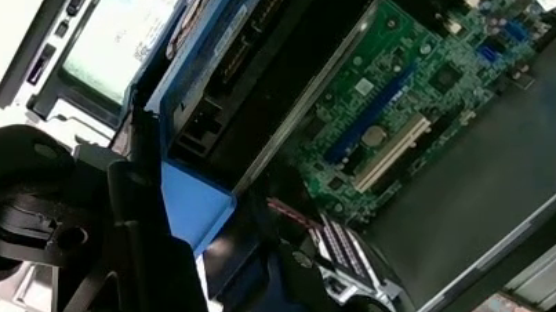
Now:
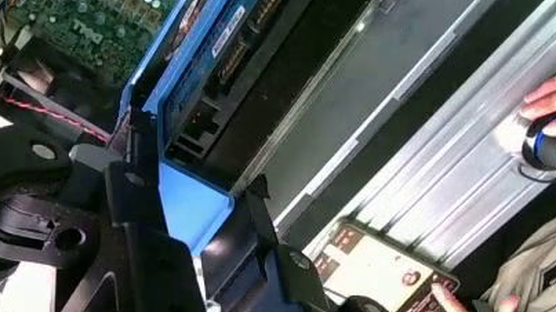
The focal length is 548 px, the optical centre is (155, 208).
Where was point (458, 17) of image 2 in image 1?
out of view
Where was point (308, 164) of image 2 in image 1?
[467, 237]
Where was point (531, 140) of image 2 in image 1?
out of view
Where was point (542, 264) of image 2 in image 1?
out of view
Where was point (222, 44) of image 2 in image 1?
moved
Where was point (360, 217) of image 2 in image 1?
hidden
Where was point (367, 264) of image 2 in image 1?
hidden
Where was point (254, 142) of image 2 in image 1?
moved
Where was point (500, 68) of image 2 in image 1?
out of view
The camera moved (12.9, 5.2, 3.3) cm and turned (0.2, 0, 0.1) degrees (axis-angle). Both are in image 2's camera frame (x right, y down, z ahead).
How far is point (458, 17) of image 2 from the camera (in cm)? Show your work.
Match in image 1: out of view, so can't triangulate
Depth by eye ≈ 29.3 cm
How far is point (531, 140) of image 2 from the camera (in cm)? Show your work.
Match in image 1: out of view, so can't triangulate
Depth by eye ≈ 48.4 cm
